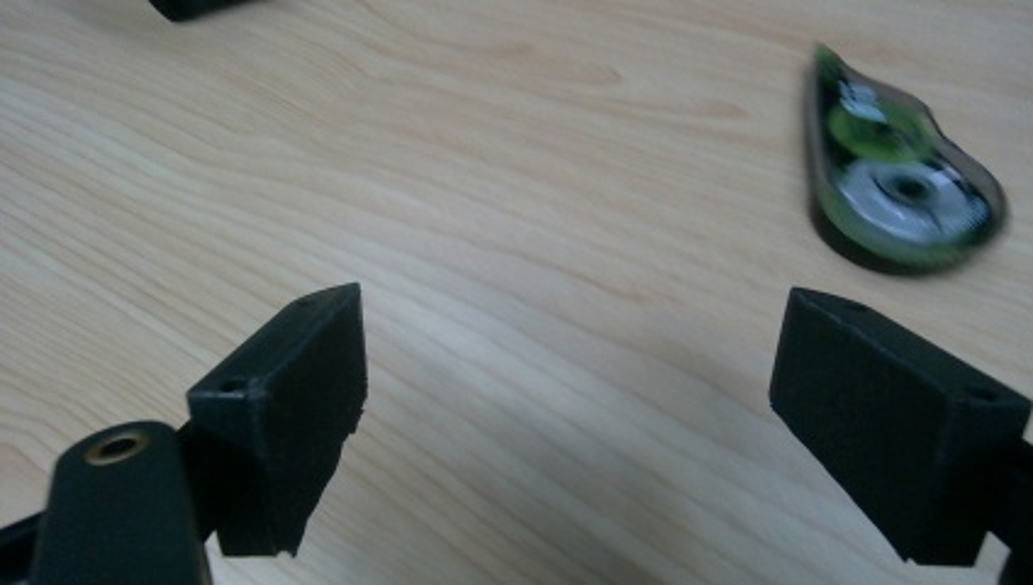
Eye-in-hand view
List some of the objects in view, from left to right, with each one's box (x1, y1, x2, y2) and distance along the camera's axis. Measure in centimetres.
black plastic object: [180, 285, 368, 556]; 7.5 cm
black plastic object: [770, 288, 1033, 566]; 7.8 cm
green correction tape dispenser: [806, 46, 1006, 273]; 15.3 cm

